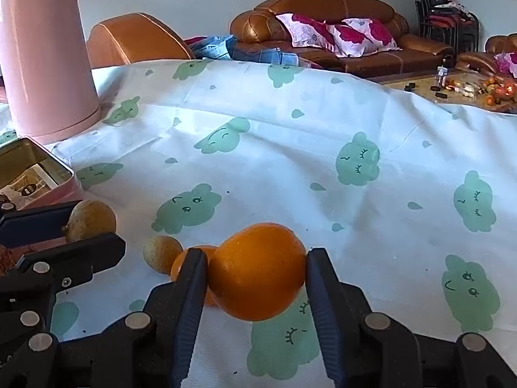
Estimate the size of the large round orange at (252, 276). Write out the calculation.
Actual size ~ 3.9 cm
Endpoints: (213, 298), (304, 247)
Apparent size = sqrt((304 - 213)**2 + (298 - 247)**2) = 104 px
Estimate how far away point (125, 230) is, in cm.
23.7
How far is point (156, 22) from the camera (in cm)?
135.7
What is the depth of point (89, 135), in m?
0.385
